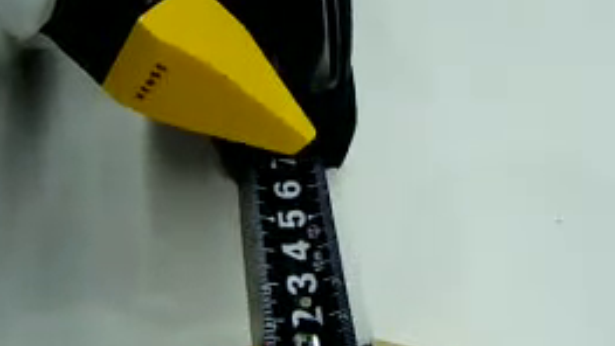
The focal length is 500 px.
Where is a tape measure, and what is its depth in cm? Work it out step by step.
Location: (295, 277)
Edges: (249, 287), (343, 270)
Size in the image = √((343 - 249)² + (287 - 270)²) = 96 px
Real size ≈ 2.5 cm
Distance = focal length × real size / size in the image = 500 × 2.5 / 96 = 13.0 cm
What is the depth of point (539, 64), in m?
0.184
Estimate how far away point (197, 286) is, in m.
0.139
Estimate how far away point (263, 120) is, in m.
0.114
